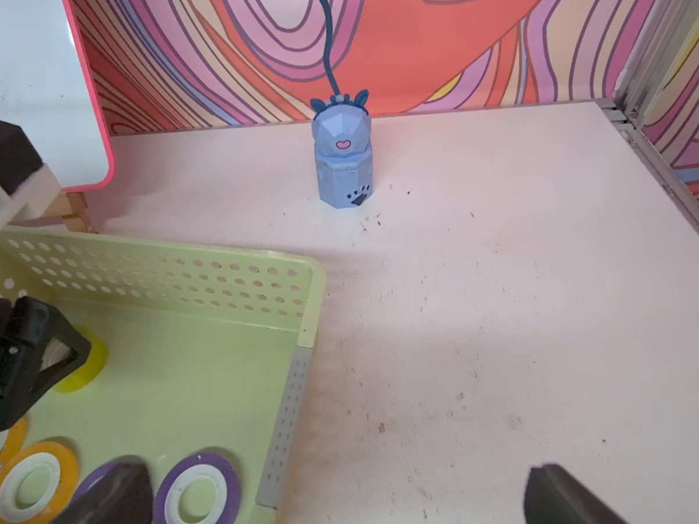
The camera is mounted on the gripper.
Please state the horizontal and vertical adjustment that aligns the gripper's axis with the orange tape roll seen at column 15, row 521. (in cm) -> 22.0 cm left, 16.9 cm down
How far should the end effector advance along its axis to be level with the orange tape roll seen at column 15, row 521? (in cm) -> 9.6 cm
